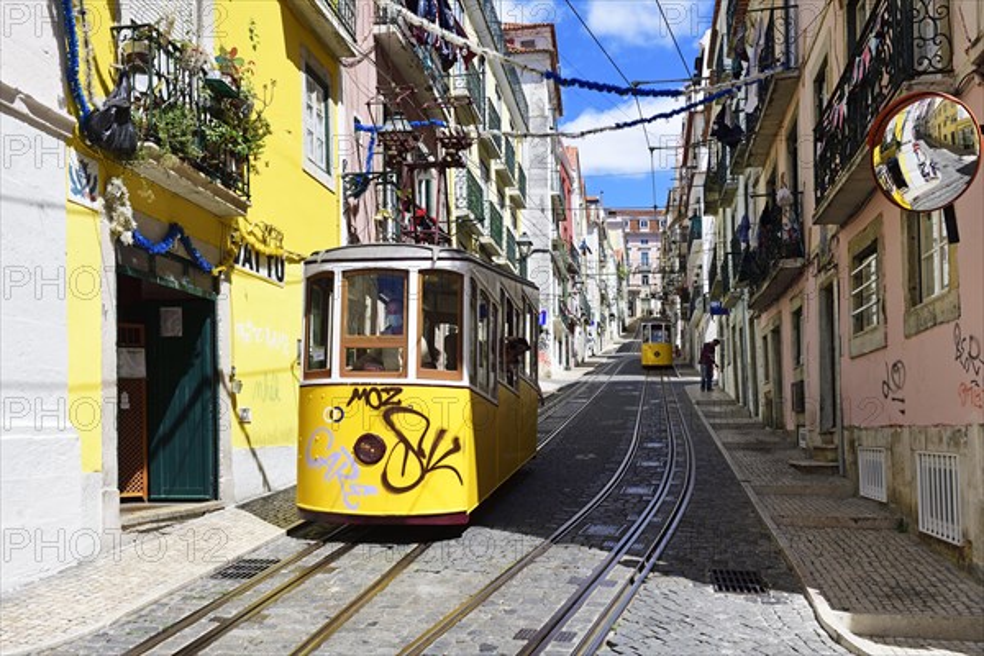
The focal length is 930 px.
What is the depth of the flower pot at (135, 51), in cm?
862.5
